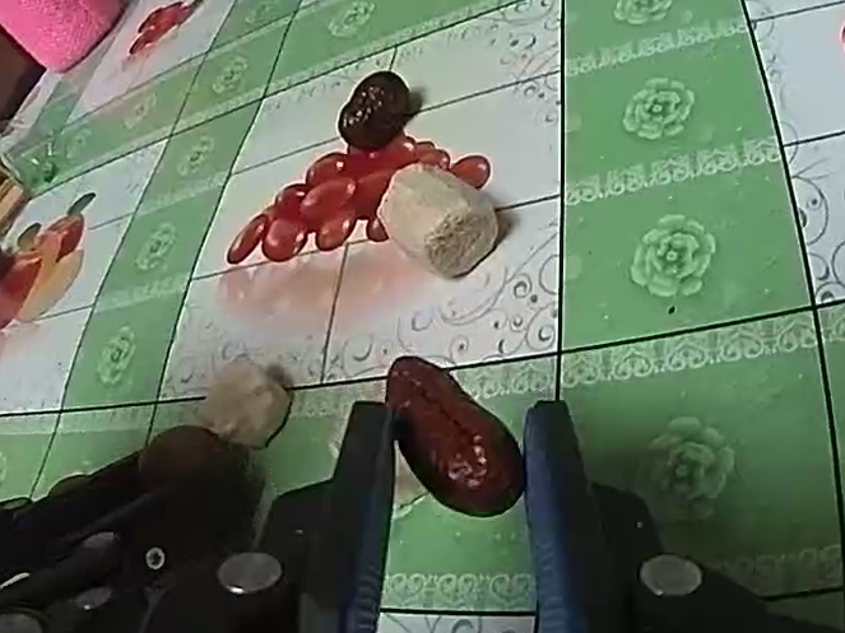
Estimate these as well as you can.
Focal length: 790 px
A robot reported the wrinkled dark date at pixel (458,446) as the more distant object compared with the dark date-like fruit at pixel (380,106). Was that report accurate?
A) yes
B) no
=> B) no
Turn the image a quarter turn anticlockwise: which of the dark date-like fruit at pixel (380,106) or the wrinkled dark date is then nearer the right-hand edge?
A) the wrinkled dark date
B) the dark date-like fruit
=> A) the wrinkled dark date
